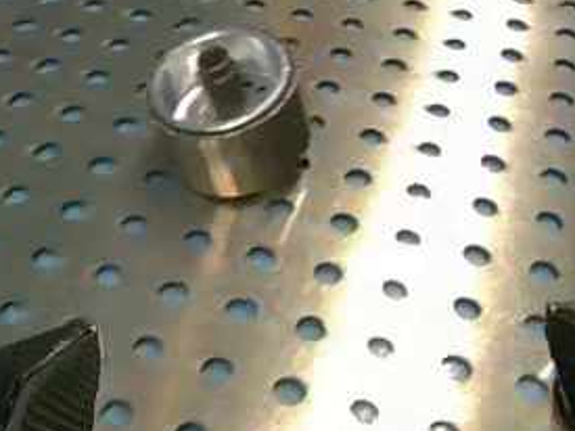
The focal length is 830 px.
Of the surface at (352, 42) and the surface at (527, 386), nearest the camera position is the surface at (527, 386).
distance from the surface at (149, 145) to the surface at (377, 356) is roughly 3.2 inches
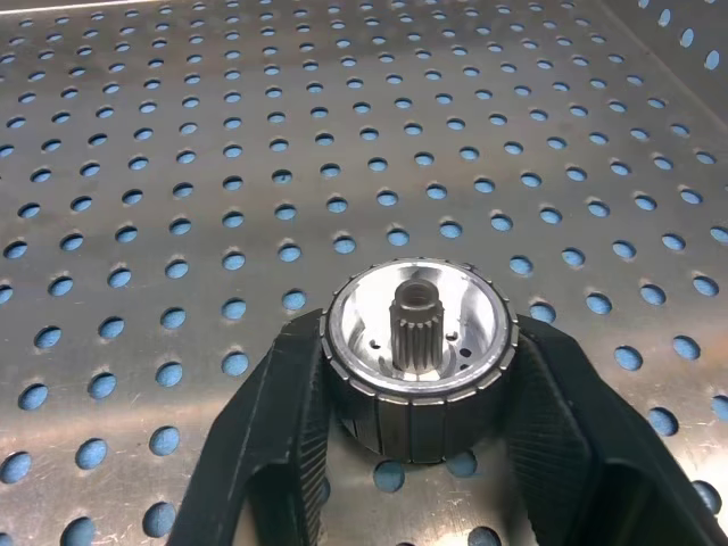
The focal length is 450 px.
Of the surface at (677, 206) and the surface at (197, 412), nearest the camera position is the surface at (197, 412).
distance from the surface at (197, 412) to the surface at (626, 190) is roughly 5.7 inches
